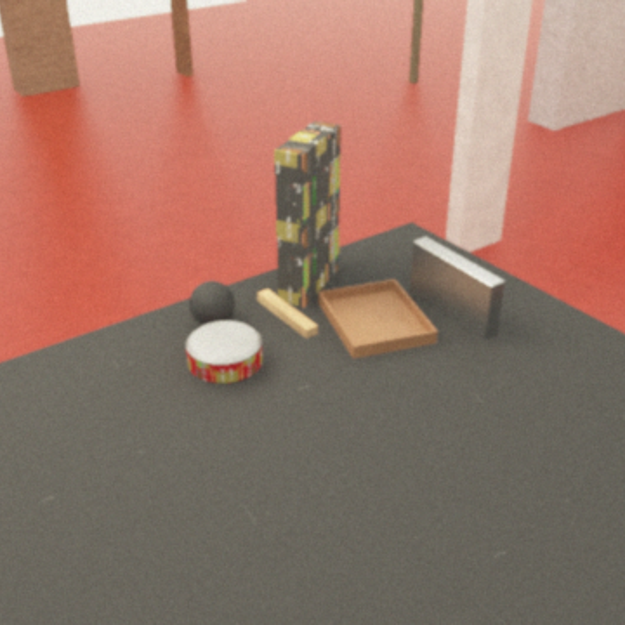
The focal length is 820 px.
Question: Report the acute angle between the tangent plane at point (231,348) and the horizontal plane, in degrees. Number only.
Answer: 1

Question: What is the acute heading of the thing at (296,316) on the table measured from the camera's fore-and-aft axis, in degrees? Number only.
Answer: 36

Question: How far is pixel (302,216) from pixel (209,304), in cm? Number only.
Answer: 16

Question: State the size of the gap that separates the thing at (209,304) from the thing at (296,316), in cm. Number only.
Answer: 5

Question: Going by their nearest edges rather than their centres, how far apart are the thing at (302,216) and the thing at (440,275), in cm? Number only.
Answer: 11

